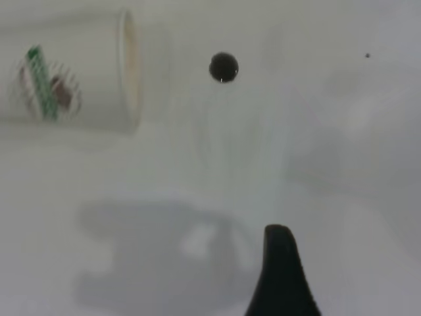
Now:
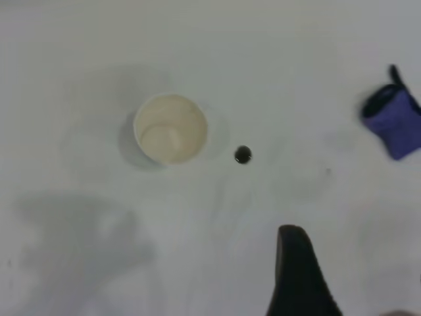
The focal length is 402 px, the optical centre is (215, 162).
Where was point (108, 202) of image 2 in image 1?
[28, 199]
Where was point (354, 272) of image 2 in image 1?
out of view
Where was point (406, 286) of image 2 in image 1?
out of view
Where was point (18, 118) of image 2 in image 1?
out of view
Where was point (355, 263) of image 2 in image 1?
out of view
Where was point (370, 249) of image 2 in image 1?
out of view
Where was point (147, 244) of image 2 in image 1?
[112, 248]
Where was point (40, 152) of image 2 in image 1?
out of view
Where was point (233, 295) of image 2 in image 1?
hidden
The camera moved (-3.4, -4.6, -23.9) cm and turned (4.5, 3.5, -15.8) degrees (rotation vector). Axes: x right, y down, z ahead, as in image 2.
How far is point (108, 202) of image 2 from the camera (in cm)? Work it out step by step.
Match in image 1: (28, 199)
Lens distortion: small
Without the rotation = (28, 199) rotated by (-4.5, -3.5, 15.8) degrees = (-11, 174)
Shift in x = -11 − 108 = -119 px
Pixels from centre = -11 − 215 = -226 px
Depth = (focal length × move right − pixels from centre × move ahead) ÷ shift = (402 × (-3.4) − (-226) × (-23.9)) ÷ (-119) = (-1366.8 − 5401.4) ÷ (-119) = -6768.2 ÷ (-119) = 56.9 cm
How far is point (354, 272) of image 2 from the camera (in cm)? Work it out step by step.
Match in image 1: out of view, so can't triangulate
Estimated depth ≈ 65.0 cm
